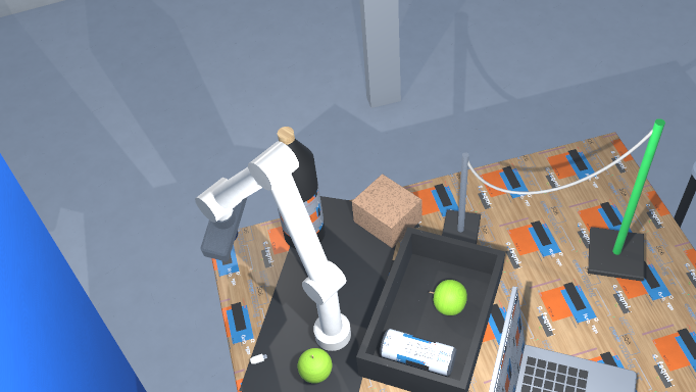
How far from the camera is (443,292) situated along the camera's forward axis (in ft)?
4.911

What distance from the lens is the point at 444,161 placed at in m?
2.838

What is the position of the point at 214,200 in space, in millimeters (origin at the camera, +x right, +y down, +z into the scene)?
(-219, 7, 1320)

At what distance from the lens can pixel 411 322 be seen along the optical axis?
1.536 m

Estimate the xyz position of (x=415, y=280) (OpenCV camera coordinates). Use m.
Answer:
(0.137, 0.169, 1.594)

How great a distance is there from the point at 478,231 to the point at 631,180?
1.229 ft

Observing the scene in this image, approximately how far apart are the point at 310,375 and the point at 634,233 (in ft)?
2.368

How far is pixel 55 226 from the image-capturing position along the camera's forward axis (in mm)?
2780

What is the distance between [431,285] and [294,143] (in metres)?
0.401

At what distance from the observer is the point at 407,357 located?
1446mm

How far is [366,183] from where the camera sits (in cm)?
280.1

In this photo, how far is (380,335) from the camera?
1515 millimetres

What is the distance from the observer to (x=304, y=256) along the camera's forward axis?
4.333 feet

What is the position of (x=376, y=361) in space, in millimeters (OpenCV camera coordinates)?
(50, 293, 1411)

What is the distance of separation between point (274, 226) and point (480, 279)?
453mm

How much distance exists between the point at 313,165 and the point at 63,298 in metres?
0.551

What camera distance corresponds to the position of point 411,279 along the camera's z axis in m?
1.596
